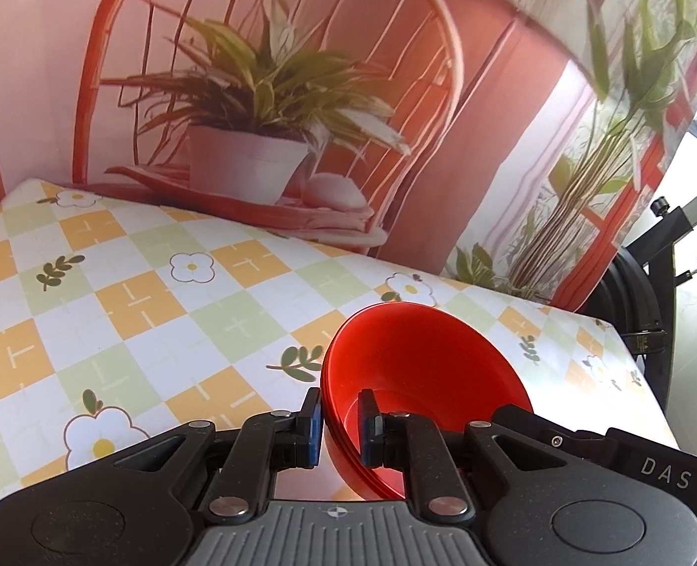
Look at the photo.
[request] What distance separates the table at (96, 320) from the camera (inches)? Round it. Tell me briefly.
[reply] 9 in or so.
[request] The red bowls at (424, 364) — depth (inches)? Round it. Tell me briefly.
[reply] It's 8 in away.
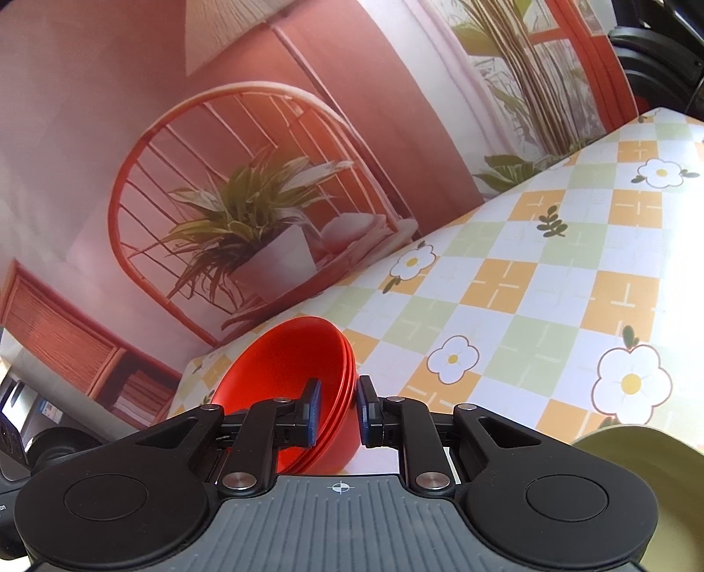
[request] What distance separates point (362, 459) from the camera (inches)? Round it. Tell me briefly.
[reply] 9 in or so.
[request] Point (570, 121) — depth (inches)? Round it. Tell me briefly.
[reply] It's 14 in away.
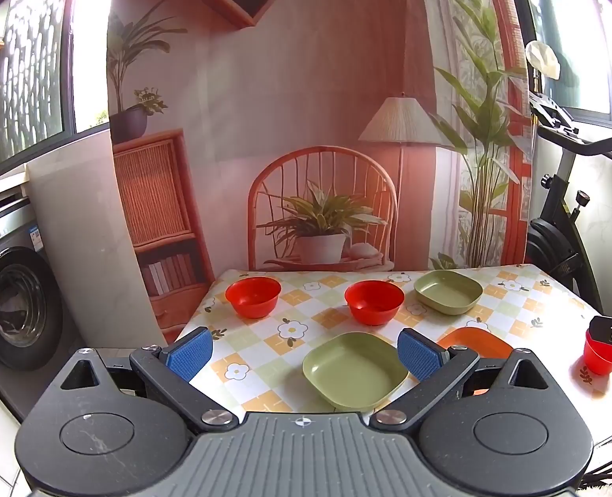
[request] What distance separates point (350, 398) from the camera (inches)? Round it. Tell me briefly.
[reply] 15 in or so.
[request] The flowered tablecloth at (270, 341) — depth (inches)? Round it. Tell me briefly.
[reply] It's 21 in away.
